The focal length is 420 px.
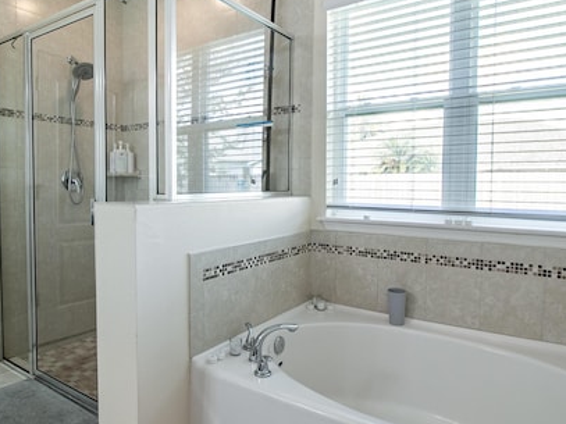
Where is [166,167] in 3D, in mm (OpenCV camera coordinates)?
(-494, -187, 1709)

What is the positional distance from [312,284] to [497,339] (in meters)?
0.95

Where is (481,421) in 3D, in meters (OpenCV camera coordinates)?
(0.84, 0.90, 1.87)

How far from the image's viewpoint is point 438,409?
6.45ft

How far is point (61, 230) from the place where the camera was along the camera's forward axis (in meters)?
2.36

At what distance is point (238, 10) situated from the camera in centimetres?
213

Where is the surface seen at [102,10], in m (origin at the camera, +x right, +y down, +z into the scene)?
(-0.88, -0.98, 1.95)

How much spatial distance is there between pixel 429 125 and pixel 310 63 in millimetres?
759

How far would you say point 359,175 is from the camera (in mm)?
2349

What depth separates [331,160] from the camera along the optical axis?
7.88ft

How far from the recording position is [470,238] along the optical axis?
204 centimetres

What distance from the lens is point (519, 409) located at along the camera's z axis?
179cm

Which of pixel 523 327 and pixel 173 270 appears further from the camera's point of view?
pixel 523 327

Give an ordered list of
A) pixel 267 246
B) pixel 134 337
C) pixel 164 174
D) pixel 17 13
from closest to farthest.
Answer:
1. pixel 134 337
2. pixel 164 174
3. pixel 267 246
4. pixel 17 13

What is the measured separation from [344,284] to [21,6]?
2.72 m

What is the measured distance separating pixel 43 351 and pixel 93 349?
30 centimetres

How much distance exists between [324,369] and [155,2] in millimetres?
1872

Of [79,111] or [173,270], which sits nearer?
[173,270]

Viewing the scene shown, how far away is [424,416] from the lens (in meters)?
1.98

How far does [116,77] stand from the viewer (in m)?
1.93

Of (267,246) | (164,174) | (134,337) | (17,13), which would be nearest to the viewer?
(134,337)

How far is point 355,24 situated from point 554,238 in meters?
1.43

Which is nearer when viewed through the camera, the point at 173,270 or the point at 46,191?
the point at 173,270
